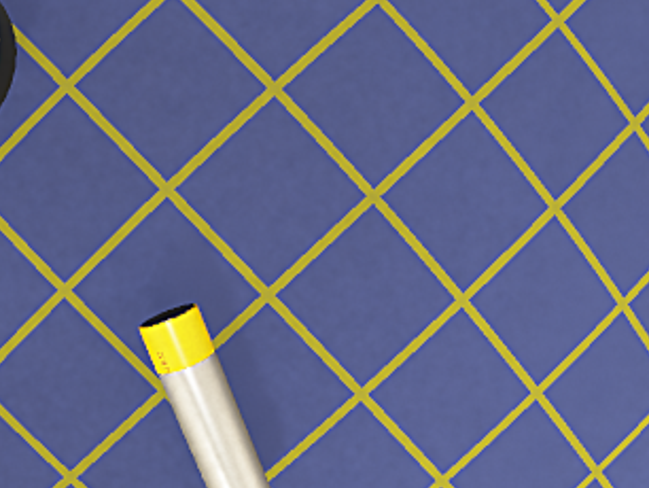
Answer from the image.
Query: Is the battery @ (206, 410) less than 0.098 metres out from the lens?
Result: no
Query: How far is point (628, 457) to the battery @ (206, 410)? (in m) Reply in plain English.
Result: Approximately 0.124 metres.
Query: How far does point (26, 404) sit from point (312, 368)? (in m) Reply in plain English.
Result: Around 0.072 metres, point to point.
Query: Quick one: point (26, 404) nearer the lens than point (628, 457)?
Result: yes
